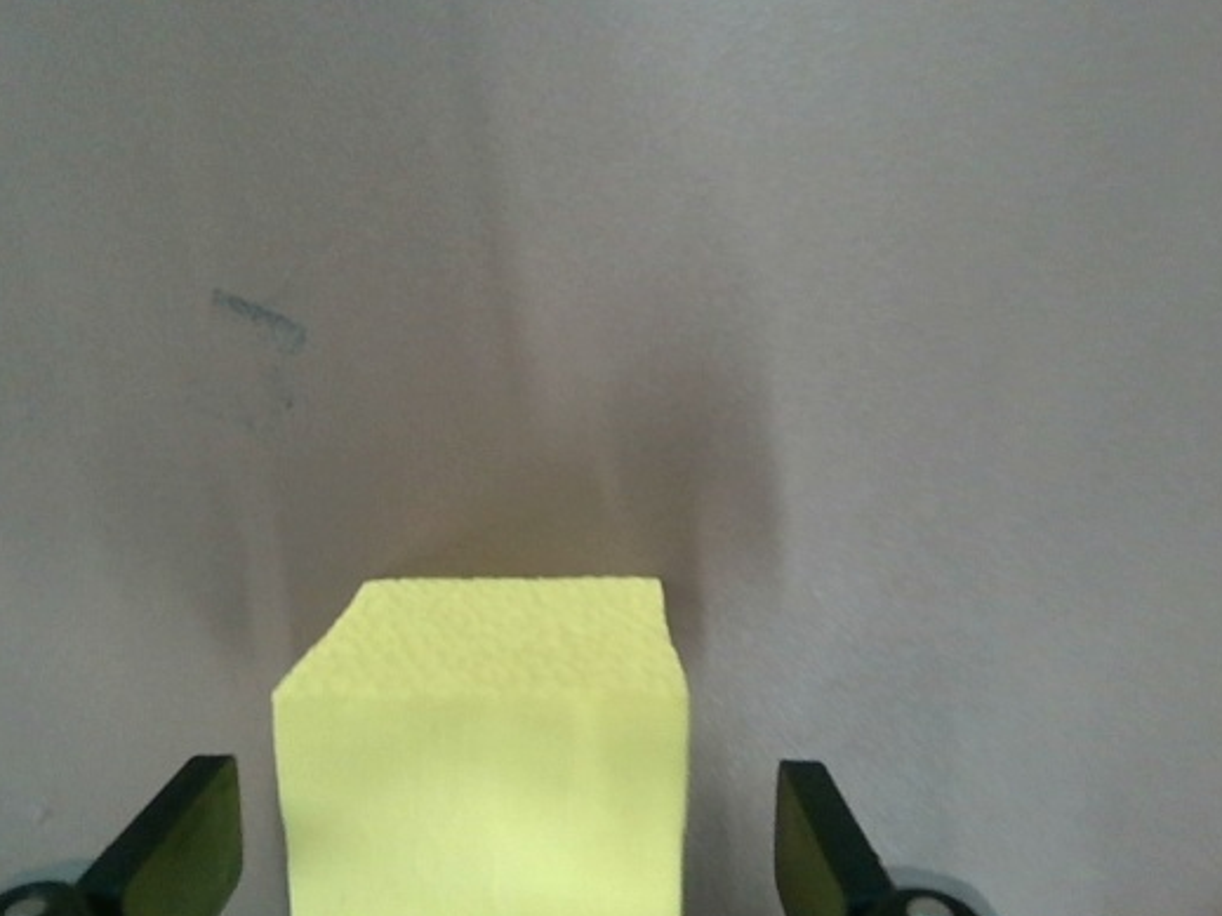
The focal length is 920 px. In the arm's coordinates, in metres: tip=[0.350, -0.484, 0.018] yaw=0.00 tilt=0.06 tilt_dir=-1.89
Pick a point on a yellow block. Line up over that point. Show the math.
Yellow block: at (481, 733)
Going straight down, the gripper lands at: (508, 811)
Offset right in the image ~ 0.000 m
Offset up in the image ~ 0.031 m
Image right, in the arm's axes = (cos(yaw), sin(yaw)) = (cos(0.00), sin(0.00)) = (1.000, 0.000)
Image up, in the arm's axes = (-sin(yaw), cos(yaw)) = (0.000, 1.000)
Move = offset right * image right + offset up * image up = 0.000 * (1.000, 0.000) + 0.031 * (0.000, 1.000) = (0.000, 0.031) m
New position = tip + move = (0.350, -0.484) + (0.000, 0.031) = (0.350, -0.453) m
Length of the move = sqrt(0.000**2 + 0.031**2) = 0.031 m
Lined up before the move (within 0.02 m)? 0.031 >= 0.02, so no
